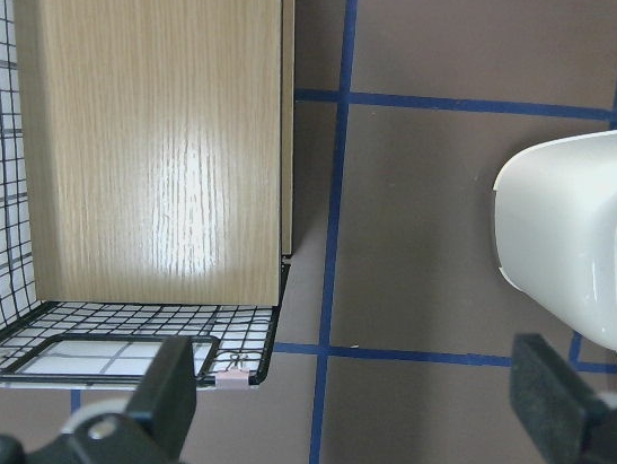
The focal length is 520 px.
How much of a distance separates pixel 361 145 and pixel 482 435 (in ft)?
0.986

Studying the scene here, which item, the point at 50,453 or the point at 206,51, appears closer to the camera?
the point at 50,453

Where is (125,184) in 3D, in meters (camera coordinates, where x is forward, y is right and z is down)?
(0.426, -0.149, -0.039)

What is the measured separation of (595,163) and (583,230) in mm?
49

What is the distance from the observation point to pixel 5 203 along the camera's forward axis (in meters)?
0.432

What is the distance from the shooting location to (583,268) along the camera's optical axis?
331 millimetres

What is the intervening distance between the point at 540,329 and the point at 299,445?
0.255 meters

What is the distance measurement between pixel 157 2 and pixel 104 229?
187 millimetres

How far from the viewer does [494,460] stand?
507mm

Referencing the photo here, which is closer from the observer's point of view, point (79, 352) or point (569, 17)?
point (79, 352)

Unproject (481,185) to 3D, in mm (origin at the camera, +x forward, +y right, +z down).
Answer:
(471, 156, -42)

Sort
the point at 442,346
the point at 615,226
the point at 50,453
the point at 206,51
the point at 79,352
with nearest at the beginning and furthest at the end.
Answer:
the point at 50,453 → the point at 615,226 → the point at 79,352 → the point at 206,51 → the point at 442,346

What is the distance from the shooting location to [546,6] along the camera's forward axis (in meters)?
0.450

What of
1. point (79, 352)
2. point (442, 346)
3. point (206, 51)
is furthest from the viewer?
point (442, 346)

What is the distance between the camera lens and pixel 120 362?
0.362 m

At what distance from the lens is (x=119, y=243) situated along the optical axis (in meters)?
0.435

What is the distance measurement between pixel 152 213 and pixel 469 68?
11.88 inches

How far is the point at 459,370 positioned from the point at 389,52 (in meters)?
0.301

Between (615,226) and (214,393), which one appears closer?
(615,226)

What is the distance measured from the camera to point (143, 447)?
0.092m

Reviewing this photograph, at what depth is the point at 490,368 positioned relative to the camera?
1.628ft

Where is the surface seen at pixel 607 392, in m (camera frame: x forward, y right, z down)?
(0.496, 0.283, 0.152)

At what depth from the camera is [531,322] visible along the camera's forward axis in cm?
48.9
